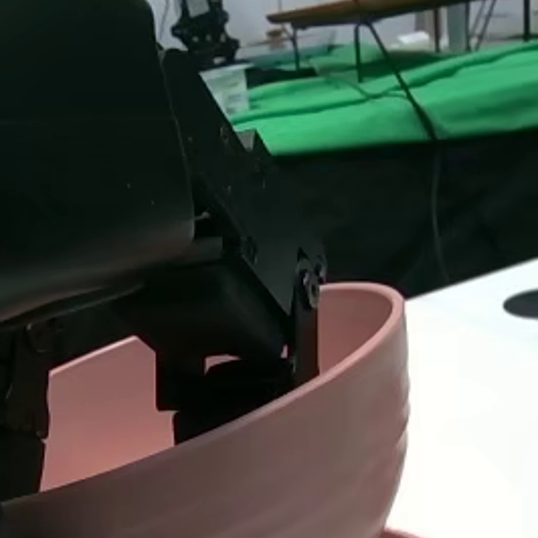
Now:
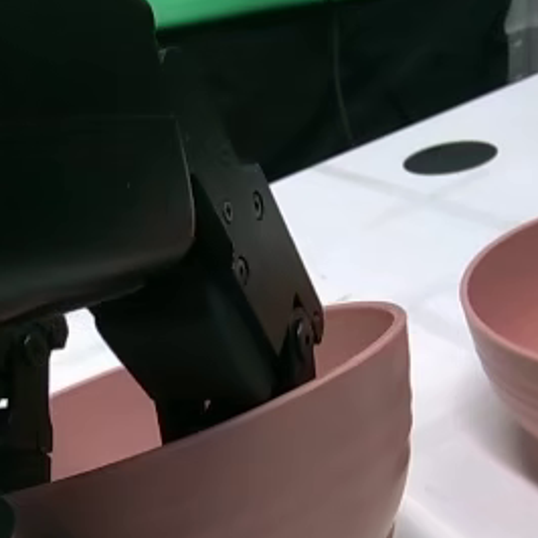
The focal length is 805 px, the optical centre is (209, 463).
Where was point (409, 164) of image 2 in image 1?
[508, 306]
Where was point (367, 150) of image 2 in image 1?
[466, 287]
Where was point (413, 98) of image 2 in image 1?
[505, 232]
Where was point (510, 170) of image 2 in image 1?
out of view
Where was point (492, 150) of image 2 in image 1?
out of view
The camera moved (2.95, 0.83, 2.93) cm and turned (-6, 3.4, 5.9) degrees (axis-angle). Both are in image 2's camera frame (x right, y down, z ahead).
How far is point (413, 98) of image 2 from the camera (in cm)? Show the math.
Same point in image 1: (505, 232)
Lens distortion: small
Corrected for the turn = (505, 232) rotated by (6, -3.4, -5.9) degrees = (432, 115)
Shift in x = 432 - 413 = 19 px
Pixels from centre = 432 - 209 = 223 px
Depth = (focal length * move right - pixels from centre * move ahead) / shift = (805 * 2.95 - 223 * 2.93) / 19 = (2374.75 - 653.39) / 19 = 1721.36 / 19 = 90.6 cm
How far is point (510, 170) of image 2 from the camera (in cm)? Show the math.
Same point in image 1: out of view, so can't triangulate
Depth by eye ~ 48.3 cm
